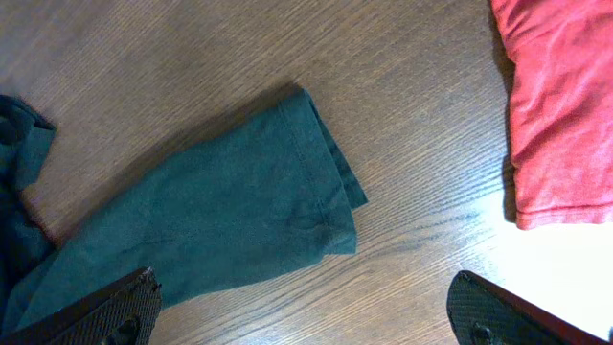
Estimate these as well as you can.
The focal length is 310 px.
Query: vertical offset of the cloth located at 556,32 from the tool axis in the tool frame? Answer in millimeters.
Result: Go 70 millimeters up.
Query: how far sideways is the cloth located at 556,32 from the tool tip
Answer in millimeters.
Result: Something like 170 millimeters to the right.
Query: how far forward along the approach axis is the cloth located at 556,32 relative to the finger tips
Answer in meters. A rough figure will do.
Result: It's 0.16 meters.
